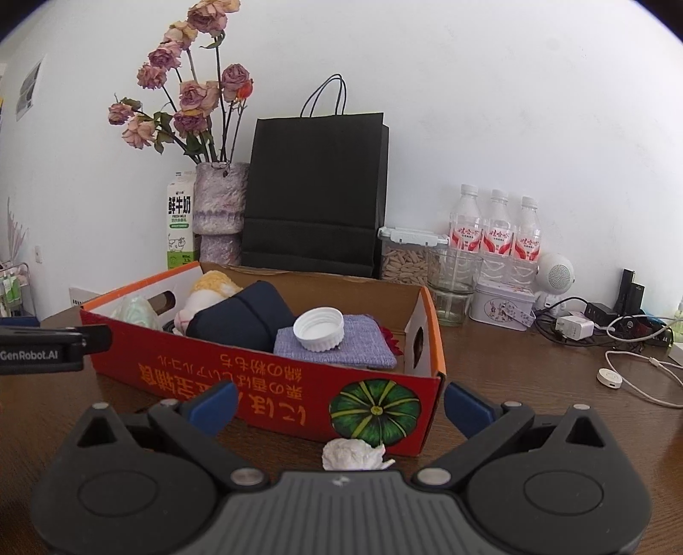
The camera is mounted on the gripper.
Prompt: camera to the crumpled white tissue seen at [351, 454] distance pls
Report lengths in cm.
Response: 19 cm.

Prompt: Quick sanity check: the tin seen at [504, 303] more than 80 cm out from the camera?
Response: No.

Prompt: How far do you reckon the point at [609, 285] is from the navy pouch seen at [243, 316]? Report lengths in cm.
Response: 73 cm.

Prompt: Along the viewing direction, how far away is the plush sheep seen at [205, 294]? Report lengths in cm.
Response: 31 cm.

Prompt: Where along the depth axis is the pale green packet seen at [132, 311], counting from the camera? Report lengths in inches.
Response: 10 in.

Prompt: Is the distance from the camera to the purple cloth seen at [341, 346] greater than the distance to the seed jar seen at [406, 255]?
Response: No.

